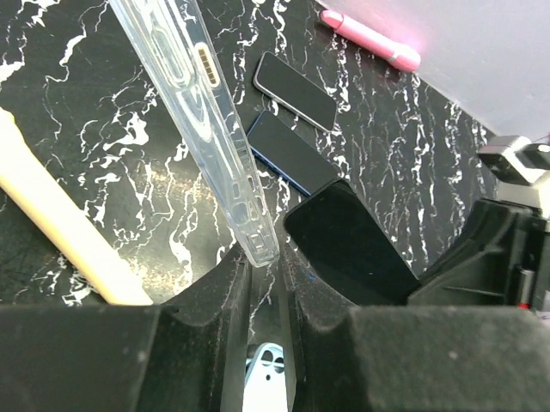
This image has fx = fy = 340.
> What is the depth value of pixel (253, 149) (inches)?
Approximately 17.2 inches
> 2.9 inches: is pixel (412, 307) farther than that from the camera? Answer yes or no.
No
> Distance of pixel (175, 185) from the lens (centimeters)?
Approximately 37.4 centimeters
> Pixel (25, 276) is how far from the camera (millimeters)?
Approximately 280 millimeters
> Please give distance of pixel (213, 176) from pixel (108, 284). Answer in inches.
Approximately 9.2 inches
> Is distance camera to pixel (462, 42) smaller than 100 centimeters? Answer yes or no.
Yes
